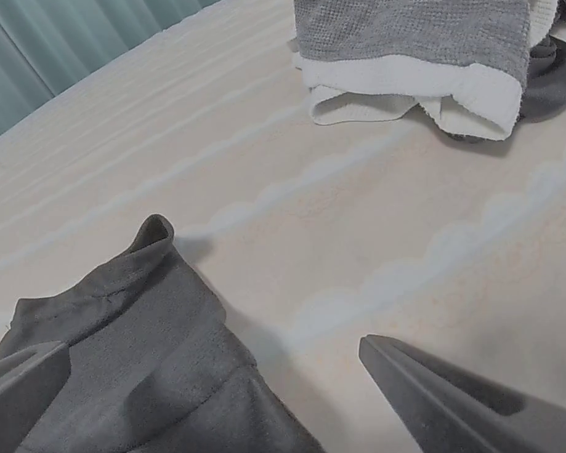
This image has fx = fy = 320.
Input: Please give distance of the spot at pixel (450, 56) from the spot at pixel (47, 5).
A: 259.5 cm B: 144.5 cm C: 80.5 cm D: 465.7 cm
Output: B
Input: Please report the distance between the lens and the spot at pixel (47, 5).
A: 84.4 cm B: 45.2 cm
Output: A
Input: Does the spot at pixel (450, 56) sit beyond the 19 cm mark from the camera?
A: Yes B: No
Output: B
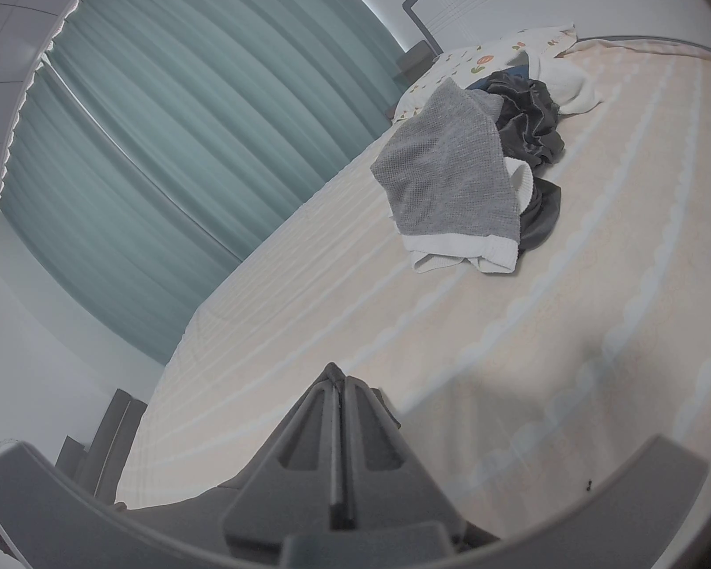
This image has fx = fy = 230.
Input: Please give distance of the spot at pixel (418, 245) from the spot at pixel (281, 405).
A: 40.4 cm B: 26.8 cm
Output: B
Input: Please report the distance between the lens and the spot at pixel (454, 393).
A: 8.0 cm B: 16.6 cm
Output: B
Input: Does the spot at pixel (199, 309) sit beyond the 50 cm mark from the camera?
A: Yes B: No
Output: A
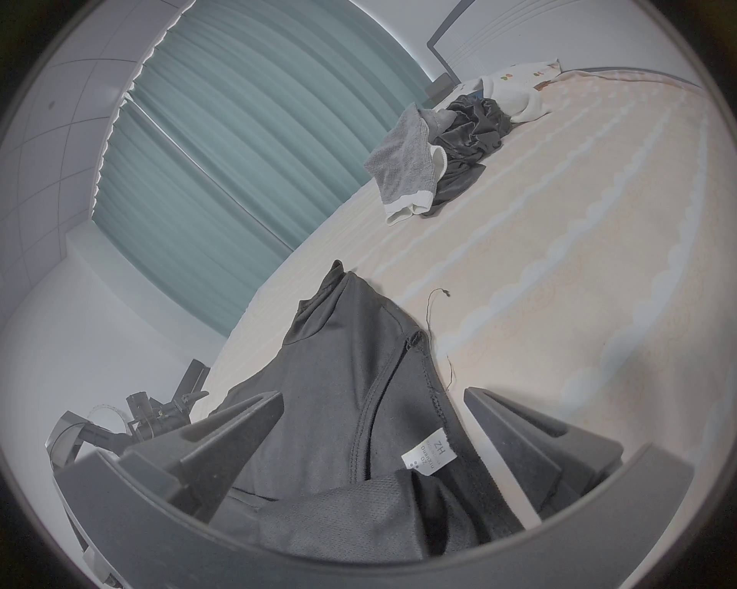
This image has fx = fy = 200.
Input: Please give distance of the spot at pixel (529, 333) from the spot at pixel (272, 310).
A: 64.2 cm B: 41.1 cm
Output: A
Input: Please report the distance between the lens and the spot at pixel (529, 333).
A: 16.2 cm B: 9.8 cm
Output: B
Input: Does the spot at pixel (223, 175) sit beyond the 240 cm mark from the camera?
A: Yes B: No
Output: B
